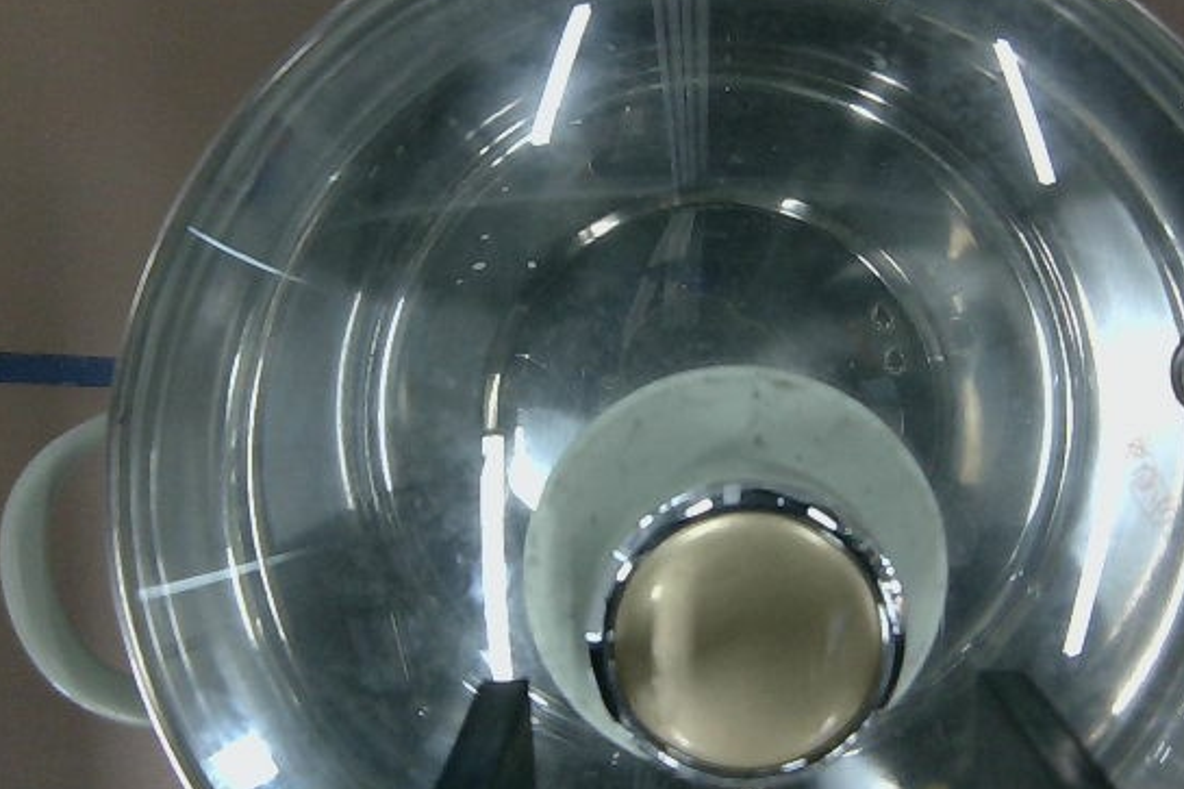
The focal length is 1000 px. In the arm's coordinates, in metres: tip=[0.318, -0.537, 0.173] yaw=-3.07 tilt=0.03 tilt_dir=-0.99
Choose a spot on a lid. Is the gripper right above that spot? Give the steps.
Lid: pixel (1069, 451)
Where the gripper would land: (752, 725)
Error right in the picture ~ 0.081 m
Error up in the picture ~ 0.028 m
Picture right, in the arm's axes = (cos(yaw), sin(yaw)) = (cos(-3.07), sin(-3.07)) = (-0.997, -0.072)
Picture up, in the arm's axes = (-sin(yaw), cos(yaw)) = (0.072, -0.997)
Move = error right * picture right + error up * picture up = 0.081 * (-0.997, -0.072) + 0.028 * (0.072, -0.997) = (-0.079, -0.034) m
New position = tip + move = (0.318, -0.537) + (-0.079, -0.034) = (0.239, -0.571) m
Length of the move = sqrt((-0.079)**2 + (-0.034)**2) = 0.086 m
Lined up (within 0.02 m)? 0.086 >= 0.02, so no
